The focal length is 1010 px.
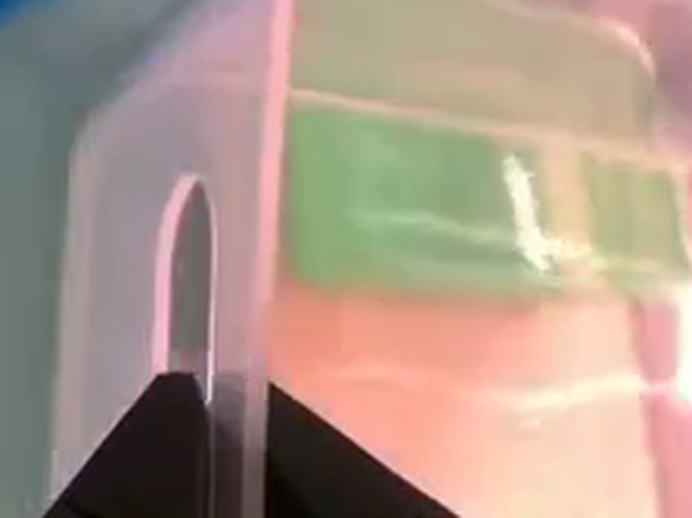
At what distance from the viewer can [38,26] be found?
14.40 inches

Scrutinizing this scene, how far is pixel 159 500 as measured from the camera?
0.075 meters

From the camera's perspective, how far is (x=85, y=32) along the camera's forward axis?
378 millimetres

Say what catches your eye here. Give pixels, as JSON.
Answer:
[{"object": "clear basket", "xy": [516, 265]}]

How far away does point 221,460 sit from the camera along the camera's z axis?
0.311 ft

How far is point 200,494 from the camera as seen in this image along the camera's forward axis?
0.079m

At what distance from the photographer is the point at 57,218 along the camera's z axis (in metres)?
0.348

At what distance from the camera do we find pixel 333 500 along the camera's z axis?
78 millimetres
